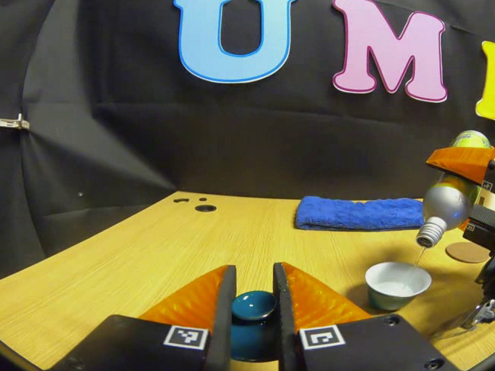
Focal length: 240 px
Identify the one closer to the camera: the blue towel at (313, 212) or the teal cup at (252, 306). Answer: The teal cup.
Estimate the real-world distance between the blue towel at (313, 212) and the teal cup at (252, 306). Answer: 45.8 cm.
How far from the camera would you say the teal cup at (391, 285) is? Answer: 22.7 cm.
